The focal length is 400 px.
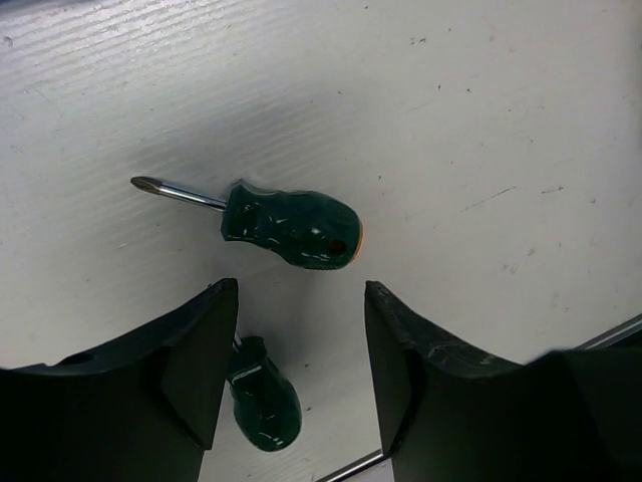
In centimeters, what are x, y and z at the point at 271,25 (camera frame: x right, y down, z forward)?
(-1.7, -8.7, 15.6)

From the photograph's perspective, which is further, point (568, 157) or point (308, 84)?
point (568, 157)

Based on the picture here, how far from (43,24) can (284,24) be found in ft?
0.281

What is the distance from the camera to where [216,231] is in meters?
0.182

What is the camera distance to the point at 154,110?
15.5 cm

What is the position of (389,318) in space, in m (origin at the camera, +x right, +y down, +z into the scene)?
(0.020, 0.019, 0.102)

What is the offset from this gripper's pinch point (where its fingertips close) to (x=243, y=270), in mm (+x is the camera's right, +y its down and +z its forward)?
(-29, -4, 44)

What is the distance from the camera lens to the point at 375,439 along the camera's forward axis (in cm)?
27.3

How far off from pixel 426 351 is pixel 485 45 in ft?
0.550

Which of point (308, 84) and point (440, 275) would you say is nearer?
point (308, 84)

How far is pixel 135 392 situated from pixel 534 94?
0.225m

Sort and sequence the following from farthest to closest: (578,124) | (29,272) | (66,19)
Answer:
(578,124) > (29,272) > (66,19)

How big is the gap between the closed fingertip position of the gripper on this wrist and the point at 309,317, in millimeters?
71

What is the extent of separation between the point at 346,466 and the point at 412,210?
0.189m

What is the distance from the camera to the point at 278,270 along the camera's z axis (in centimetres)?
19.9

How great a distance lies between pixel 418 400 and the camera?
70 mm

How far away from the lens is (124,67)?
0.147 m

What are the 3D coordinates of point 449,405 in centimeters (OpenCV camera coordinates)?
(1.9, 2.3, 5.5)

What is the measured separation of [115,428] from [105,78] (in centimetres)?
13.2

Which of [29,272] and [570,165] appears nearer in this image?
[29,272]

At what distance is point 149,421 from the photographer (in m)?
0.074

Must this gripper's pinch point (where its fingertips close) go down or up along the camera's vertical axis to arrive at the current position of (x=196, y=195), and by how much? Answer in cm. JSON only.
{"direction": "up", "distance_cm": 3.8}

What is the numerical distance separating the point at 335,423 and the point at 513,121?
0.208 m

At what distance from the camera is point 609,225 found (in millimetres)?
259

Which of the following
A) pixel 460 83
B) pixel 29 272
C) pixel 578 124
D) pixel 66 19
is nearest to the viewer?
pixel 66 19

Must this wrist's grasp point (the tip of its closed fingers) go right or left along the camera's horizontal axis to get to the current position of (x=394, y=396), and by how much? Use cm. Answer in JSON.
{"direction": "right", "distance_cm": 2.4}

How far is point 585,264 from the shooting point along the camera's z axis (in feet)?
0.876
